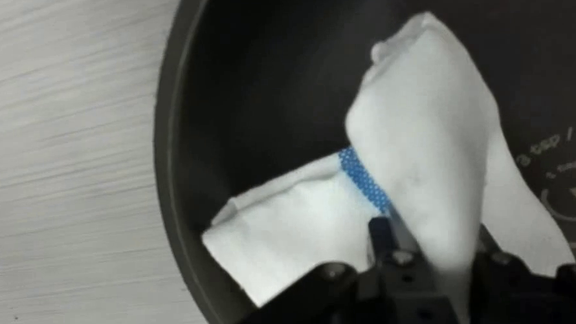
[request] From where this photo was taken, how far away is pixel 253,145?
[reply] 194mm
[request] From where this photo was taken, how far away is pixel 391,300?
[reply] 102mm
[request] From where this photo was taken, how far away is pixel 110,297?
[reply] 300mm
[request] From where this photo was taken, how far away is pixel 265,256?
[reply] 183mm
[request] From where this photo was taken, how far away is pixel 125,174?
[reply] 243mm
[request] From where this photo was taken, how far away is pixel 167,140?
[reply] 169mm
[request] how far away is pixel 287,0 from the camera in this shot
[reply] 168mm
